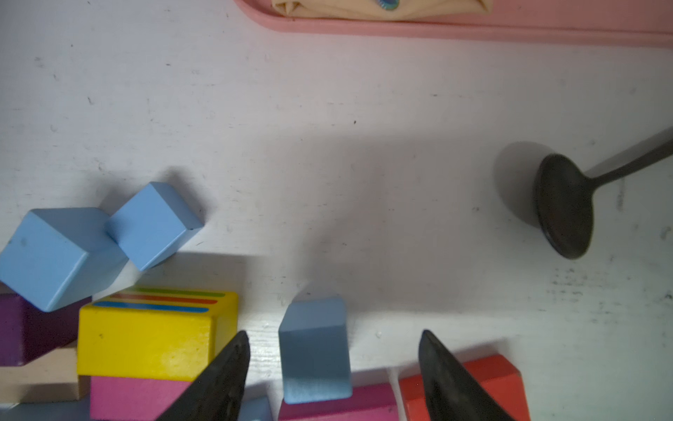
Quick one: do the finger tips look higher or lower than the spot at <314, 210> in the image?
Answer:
lower
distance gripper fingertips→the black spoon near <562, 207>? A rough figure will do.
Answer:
about 5 inches
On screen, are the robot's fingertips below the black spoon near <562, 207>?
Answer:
yes
